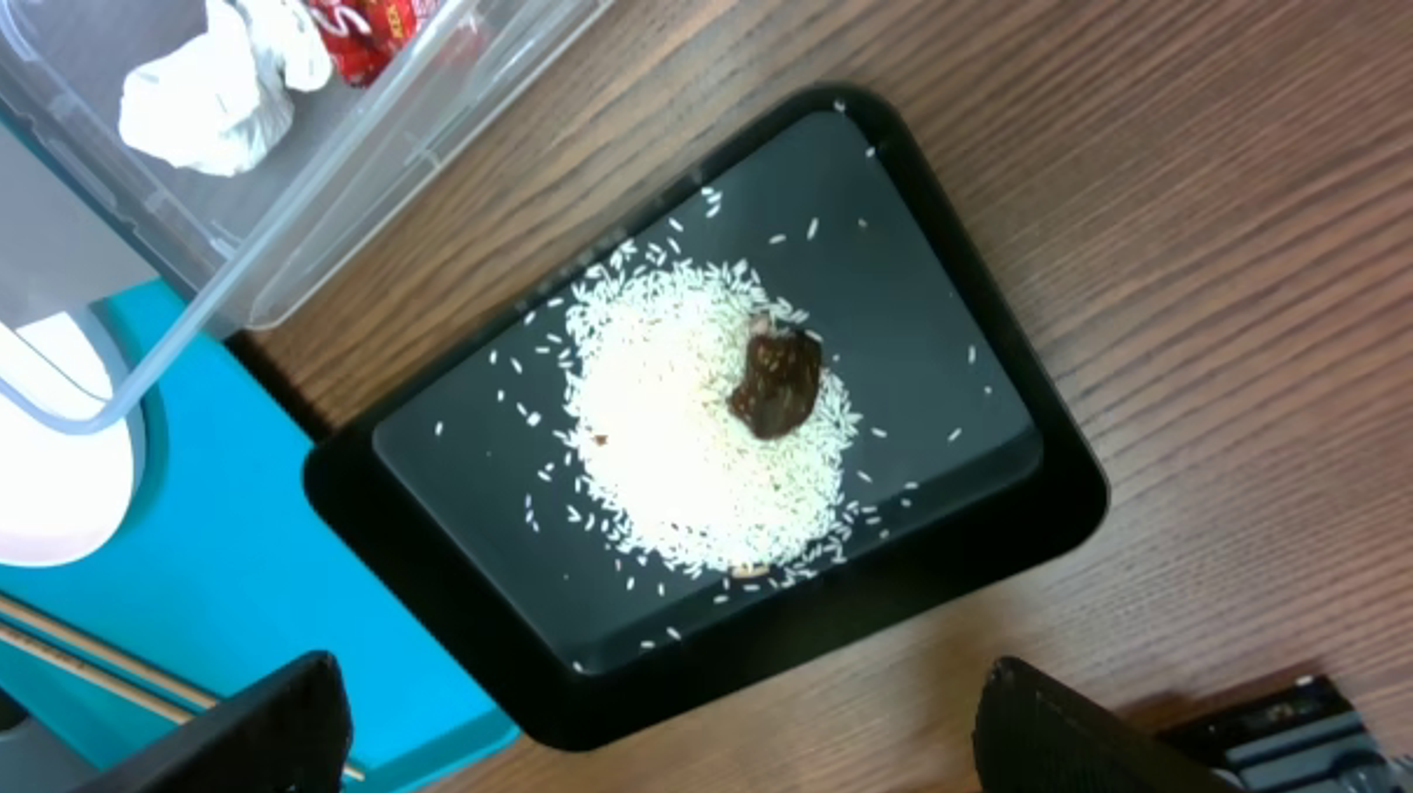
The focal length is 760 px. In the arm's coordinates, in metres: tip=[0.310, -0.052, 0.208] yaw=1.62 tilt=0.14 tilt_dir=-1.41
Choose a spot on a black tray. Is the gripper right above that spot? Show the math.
Black tray: pixel (511, 588)
Going straight down, the gripper lands at: (742, 268)
Error right in the image: about -0.105 m
Error up in the image: about -0.163 m
Image right, in the arm's axes = (cos(yaw), sin(yaw)) = (cos(1.62), sin(1.62)) = (-0.049, 0.999)
Image up, in the arm's axes = (-sin(yaw), cos(yaw)) = (-0.999, -0.049)
Move = error right * image right + error up * image up = -0.105 * (-0.049, 0.999) + (-0.163) * (-0.999, -0.049) = (0.168, -0.097) m
Goal = tip + move = (0.310, -0.052) + (0.168, -0.097) = (0.478, -0.149) m
Distance to move = sqrt(0.168^2 + (-0.097)^2) = 0.194 m
Lined up (within 0.02 m)? 0.194 >= 0.02, so no
